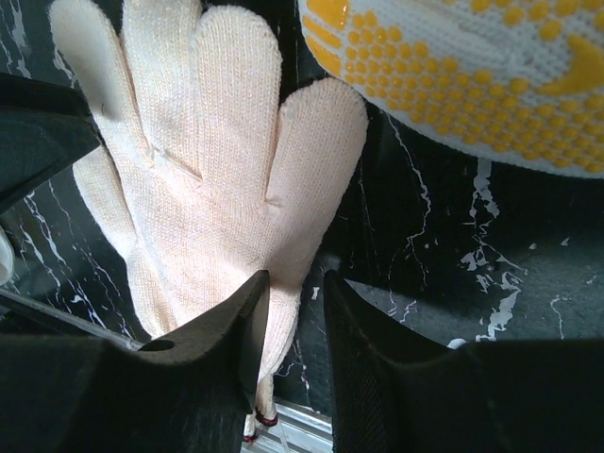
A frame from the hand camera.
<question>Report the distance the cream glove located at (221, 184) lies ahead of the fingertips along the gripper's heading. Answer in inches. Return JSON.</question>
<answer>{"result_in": 0.9}</answer>
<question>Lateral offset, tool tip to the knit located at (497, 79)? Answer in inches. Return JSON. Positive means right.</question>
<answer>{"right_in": 1.7}</answer>
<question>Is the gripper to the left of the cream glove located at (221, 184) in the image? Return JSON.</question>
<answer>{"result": false}</answer>
